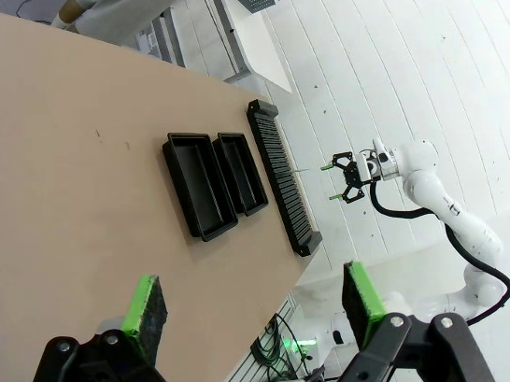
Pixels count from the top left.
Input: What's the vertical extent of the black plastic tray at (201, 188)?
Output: 28mm
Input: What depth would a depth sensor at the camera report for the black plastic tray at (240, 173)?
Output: 795mm
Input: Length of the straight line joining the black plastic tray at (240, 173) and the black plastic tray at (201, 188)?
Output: 180mm
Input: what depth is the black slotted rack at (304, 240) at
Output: 988mm
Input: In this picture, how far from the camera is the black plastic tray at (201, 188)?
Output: 628mm
